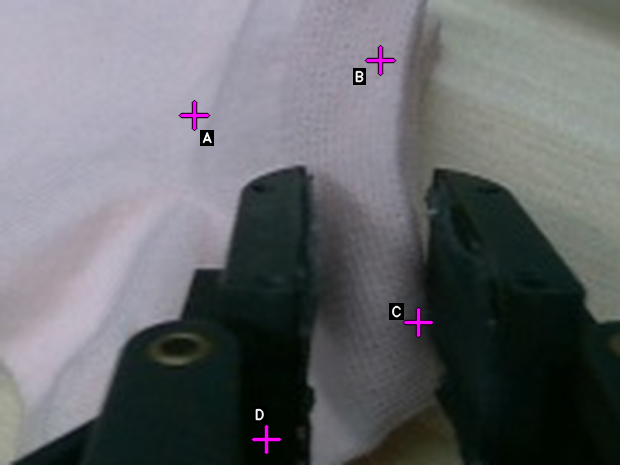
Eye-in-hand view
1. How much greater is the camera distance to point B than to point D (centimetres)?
About 2.5cm
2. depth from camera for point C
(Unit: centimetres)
About 9.3cm
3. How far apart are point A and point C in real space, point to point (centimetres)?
About 5.1cm
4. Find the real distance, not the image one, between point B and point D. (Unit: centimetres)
About 5.1cm
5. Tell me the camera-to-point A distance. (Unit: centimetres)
About 12.0cm
